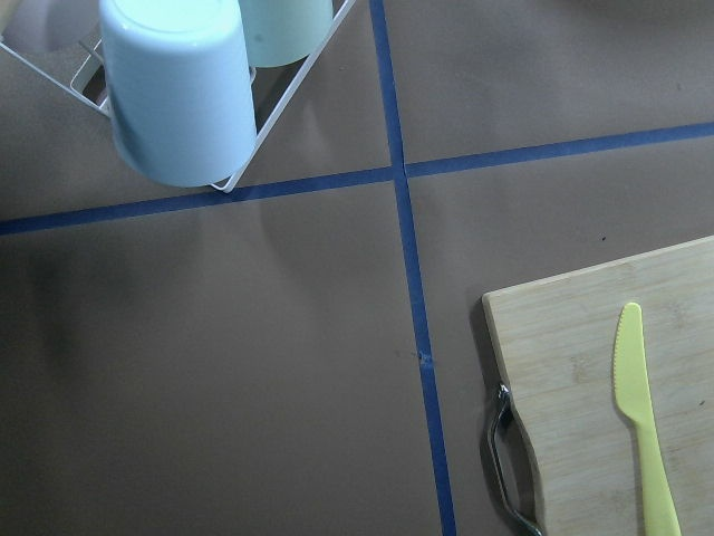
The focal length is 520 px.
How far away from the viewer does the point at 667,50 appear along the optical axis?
0.370 meters

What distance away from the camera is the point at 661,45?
0.370m

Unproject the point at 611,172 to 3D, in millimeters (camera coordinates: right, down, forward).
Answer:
(182, -70, 369)

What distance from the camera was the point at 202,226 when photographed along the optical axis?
369 millimetres

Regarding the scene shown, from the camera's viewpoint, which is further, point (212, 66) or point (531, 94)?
point (531, 94)

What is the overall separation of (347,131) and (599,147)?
18.0cm

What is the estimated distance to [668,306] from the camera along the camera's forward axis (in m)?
0.350

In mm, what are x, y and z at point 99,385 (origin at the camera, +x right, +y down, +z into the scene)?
(-181, 81, 364)

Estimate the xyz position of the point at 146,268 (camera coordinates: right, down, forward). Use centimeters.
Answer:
(-14.9, -0.1, 36.7)

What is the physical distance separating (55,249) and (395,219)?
243 mm

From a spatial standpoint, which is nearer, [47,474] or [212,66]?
[212,66]

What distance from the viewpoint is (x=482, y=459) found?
364 millimetres

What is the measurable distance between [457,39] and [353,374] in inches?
9.88

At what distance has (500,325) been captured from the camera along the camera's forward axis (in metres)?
0.352

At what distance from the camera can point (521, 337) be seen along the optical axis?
35.2cm

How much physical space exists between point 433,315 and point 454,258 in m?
0.043

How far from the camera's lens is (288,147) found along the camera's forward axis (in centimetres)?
37.2

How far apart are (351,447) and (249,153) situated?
0.695ft

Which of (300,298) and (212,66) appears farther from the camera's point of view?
(300,298)

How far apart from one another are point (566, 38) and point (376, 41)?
13.6 cm

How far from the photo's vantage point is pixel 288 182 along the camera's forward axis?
0.371 m
